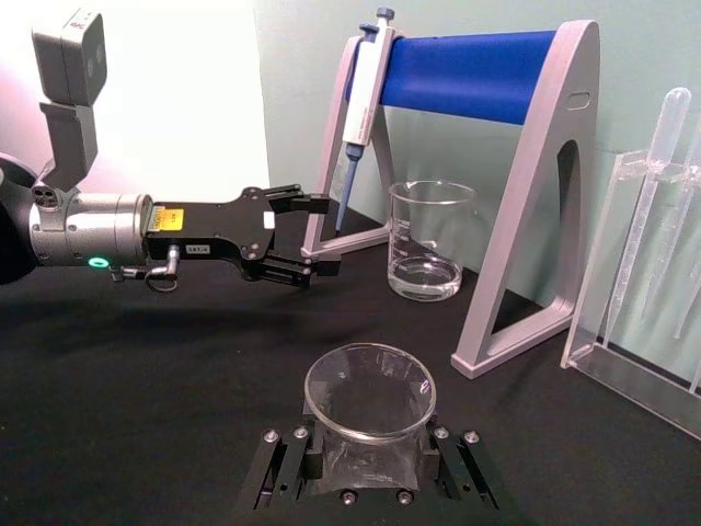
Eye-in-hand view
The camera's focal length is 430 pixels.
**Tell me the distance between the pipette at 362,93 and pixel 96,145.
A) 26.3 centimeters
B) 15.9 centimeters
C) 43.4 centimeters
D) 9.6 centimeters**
A

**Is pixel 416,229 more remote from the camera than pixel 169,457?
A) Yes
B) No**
A

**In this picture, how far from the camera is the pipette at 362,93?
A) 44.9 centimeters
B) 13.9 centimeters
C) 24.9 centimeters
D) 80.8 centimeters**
A

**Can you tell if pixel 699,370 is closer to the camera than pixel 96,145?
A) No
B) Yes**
A

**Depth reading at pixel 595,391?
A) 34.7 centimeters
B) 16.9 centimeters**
A

